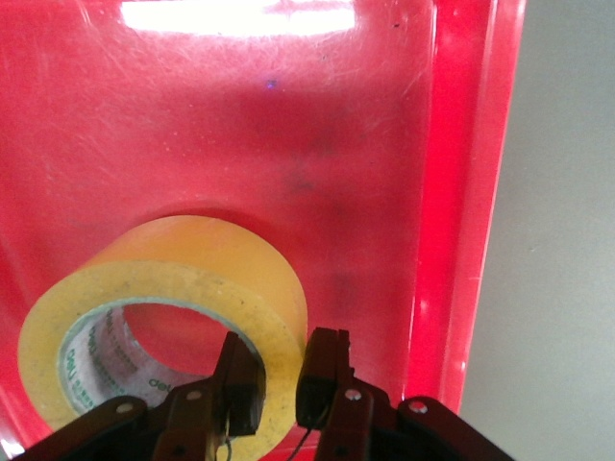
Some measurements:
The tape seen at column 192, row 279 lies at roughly 12 centimeters from the camera.
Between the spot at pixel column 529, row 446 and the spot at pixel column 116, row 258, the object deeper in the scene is the spot at pixel column 529, row 446.
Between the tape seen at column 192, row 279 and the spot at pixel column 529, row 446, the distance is 31 centimeters.
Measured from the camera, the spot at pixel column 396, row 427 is 10 centimeters away.
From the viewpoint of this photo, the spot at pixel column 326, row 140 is 18 centimeters away.
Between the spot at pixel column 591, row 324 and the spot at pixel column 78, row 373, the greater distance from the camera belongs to the spot at pixel column 591, row 324.
